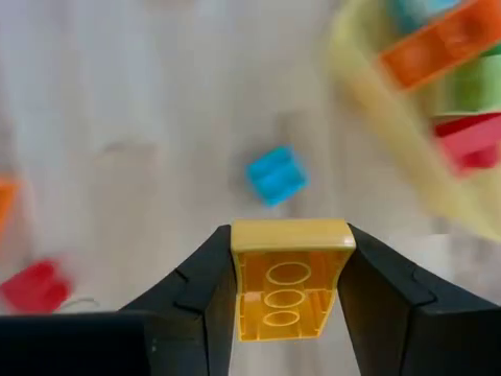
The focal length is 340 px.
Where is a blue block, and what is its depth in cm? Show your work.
Location: (277, 173)
Edge pixels: (253, 190), (298, 163)
Apparent size = √((298 − 253)² + (190 − 163)²) = 52 px
True size ≈ 3.6 cm
Distance = focal length × true size / apparent size = 340 × 3.6 / 52 = 23.5 cm
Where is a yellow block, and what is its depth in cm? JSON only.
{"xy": [287, 274], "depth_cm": 9.5}
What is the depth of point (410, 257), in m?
0.28
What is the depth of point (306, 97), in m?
0.25
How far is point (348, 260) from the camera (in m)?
0.09
